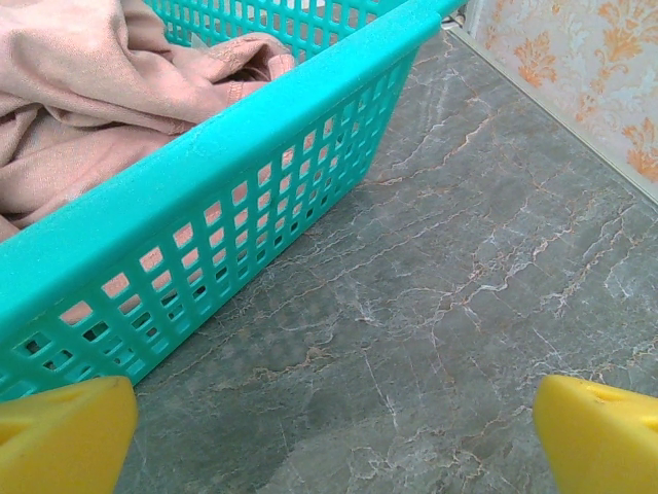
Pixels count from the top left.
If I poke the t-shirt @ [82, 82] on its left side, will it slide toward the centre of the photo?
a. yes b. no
a
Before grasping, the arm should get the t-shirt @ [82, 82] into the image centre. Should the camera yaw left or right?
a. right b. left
b
